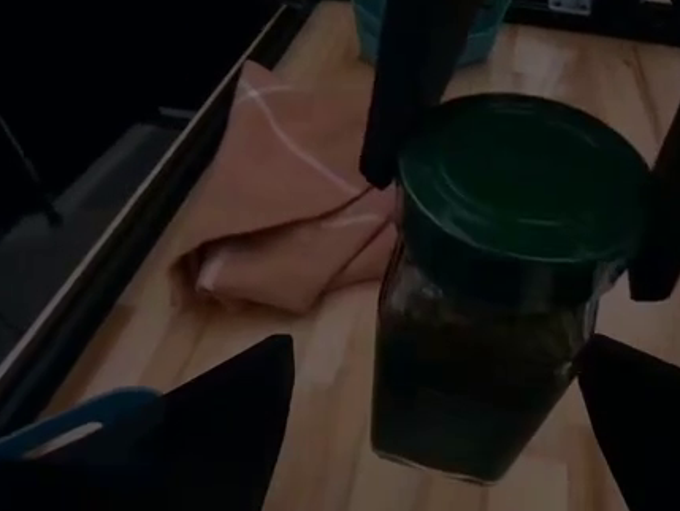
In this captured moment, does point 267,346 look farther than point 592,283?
Yes

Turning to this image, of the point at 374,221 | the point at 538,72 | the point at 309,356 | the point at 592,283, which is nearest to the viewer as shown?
the point at 592,283

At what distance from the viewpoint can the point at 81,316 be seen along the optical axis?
331 mm

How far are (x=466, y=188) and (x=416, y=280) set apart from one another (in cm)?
1.8

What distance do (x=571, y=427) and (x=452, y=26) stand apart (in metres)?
0.268

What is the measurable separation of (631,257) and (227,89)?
0.473 meters

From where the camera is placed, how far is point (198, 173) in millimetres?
431

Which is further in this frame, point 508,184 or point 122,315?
point 122,315

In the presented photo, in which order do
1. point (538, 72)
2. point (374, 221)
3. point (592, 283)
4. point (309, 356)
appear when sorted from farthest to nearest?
1. point (538, 72)
2. point (374, 221)
3. point (309, 356)
4. point (592, 283)

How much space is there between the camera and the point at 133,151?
73.43 inches

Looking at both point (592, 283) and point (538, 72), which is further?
point (538, 72)

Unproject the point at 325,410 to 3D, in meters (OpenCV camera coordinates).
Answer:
(-0.008, 0.090, 0.299)

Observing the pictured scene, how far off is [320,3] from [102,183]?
52.81 inches

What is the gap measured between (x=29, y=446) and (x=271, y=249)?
0.171 meters

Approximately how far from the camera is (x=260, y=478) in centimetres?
8.8

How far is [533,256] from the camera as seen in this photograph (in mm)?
72

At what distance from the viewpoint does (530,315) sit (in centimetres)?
7.9

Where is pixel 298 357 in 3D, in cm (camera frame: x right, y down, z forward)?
(-2.5, 6.4, 32.3)

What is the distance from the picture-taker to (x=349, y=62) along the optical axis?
556 mm

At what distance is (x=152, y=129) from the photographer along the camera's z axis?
1948mm

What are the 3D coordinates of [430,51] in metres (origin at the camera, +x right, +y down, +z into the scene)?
(0.015, -0.034, 0.086)

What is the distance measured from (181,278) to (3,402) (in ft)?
0.367

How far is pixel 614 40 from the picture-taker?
59.6 centimetres
